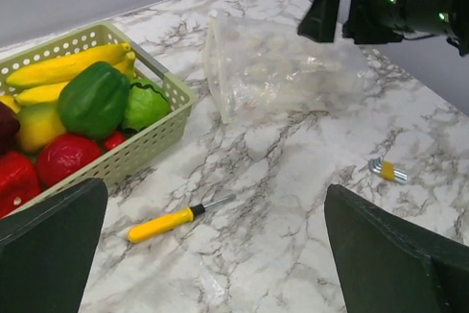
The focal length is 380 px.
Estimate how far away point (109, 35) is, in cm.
56.3
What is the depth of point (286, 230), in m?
0.500
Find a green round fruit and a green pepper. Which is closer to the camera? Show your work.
Green round fruit: at (147, 104), depth ≈ 48.8 cm
Green pepper: at (92, 104), depth ≈ 43.6 cm
Depths: 43.6 < 48.8
Closer to the camera: green pepper
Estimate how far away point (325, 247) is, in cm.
49.5
